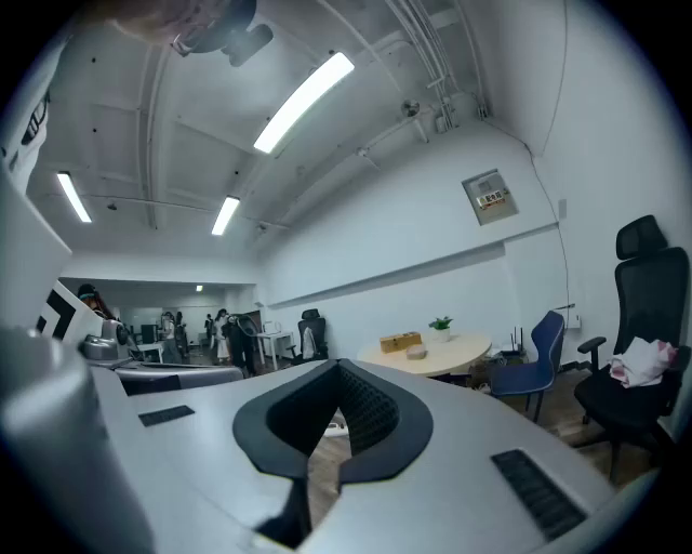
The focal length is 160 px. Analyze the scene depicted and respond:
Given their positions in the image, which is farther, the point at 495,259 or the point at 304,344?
the point at 304,344

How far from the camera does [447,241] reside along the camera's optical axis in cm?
159.8

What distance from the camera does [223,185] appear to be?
225.2cm

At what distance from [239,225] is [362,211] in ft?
9.82

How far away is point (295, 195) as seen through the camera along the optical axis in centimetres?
264.1

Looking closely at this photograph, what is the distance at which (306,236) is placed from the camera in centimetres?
312.1

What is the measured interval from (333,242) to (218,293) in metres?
4.86

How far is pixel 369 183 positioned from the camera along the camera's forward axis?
225.4 centimetres

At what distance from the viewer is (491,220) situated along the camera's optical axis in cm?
130.6

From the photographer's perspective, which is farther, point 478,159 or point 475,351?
point 478,159

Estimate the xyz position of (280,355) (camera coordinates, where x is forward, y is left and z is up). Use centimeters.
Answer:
(380.2, 162.7, -200.8)

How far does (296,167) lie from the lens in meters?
2.25

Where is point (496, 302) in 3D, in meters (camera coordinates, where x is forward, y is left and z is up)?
(1.345, -1.603, -0.269)

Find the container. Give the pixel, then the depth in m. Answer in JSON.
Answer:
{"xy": [416, 354], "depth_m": 0.880}

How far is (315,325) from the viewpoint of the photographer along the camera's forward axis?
271.4cm

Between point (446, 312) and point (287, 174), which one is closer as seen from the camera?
point (446, 312)

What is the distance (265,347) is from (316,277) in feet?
9.05

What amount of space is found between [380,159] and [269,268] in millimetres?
3518
